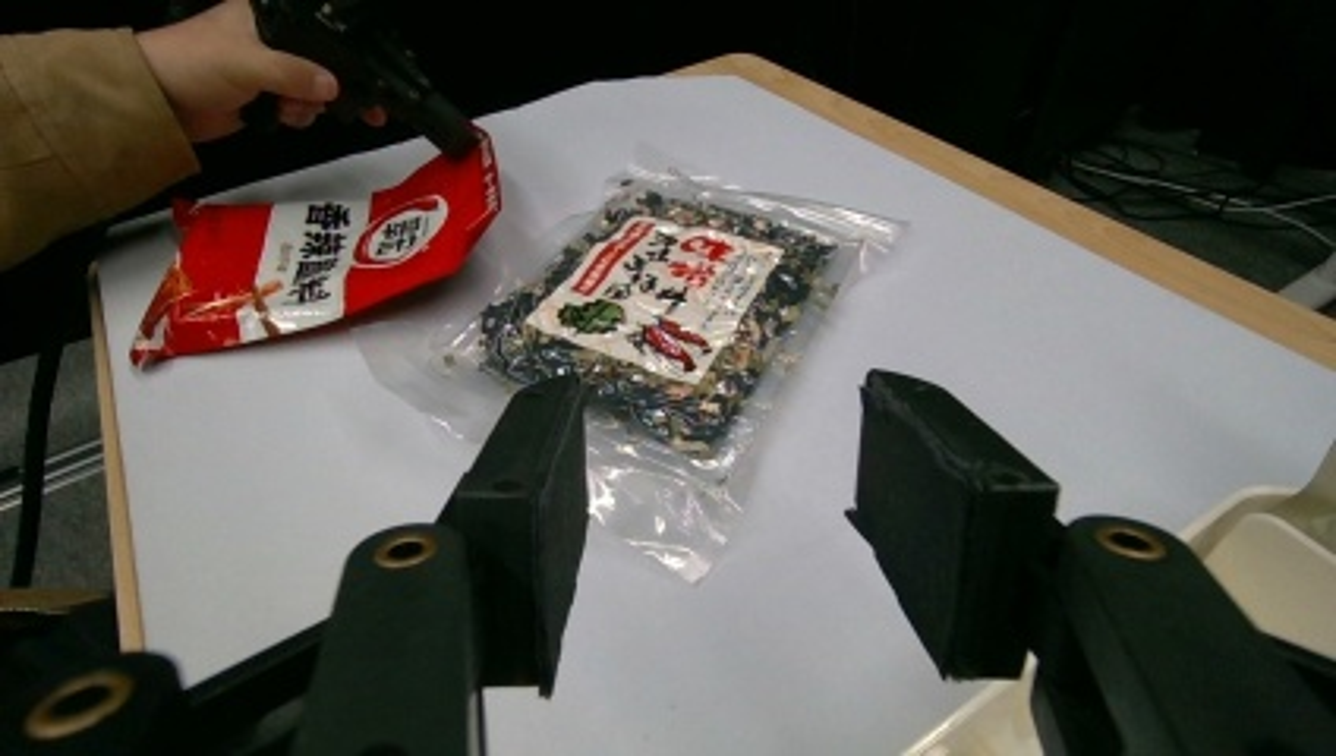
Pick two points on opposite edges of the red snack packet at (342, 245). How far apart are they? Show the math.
Real size: about 20.2 cm
Endpoints: (163, 285), (495, 212)
Size in the image = sqrt((495 - 163)^2 + (285 - 212)^2) = 340 px
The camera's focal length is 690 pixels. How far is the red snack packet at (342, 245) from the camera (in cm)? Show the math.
Depth = focal length * real size / size in the image = 690 * 20.2 / 340 = 41.0 cm
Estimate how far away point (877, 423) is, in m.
0.09
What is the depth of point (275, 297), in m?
0.39
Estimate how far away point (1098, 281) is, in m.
0.39
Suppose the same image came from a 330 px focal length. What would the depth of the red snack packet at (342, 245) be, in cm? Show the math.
Depth = focal length * real size / size in the image = 330 * 20.2 / 340 = 19.6 cm
